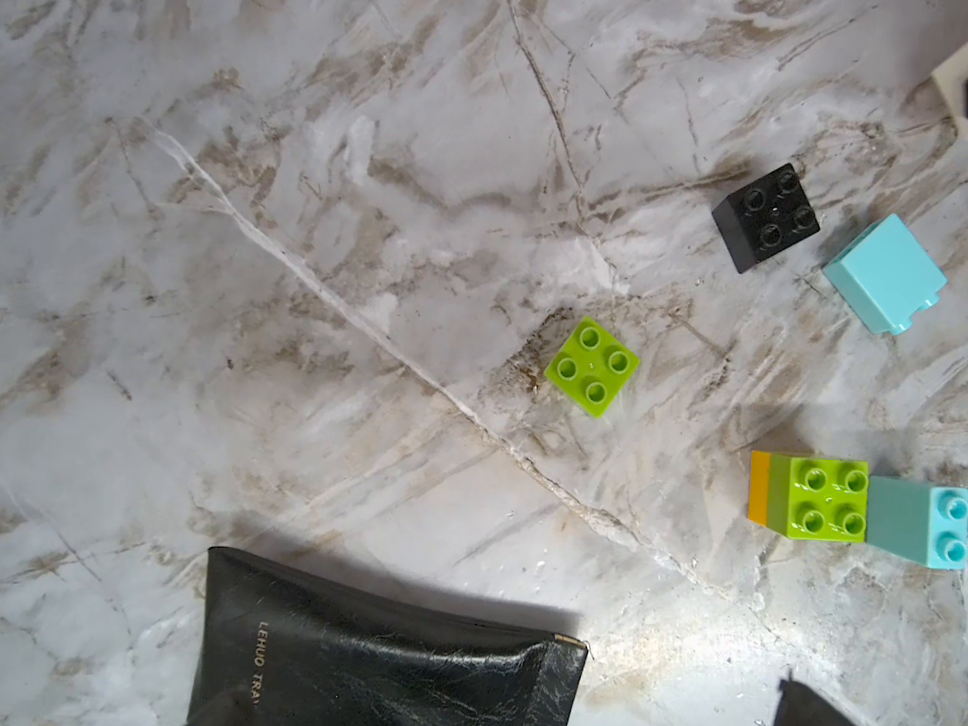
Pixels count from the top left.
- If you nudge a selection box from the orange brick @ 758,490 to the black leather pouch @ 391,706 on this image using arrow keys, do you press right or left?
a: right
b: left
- b: left
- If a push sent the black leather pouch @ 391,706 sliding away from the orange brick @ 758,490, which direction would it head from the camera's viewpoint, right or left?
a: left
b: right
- a: left
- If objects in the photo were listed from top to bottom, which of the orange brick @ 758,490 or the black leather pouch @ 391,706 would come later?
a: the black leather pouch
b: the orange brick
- a: the black leather pouch
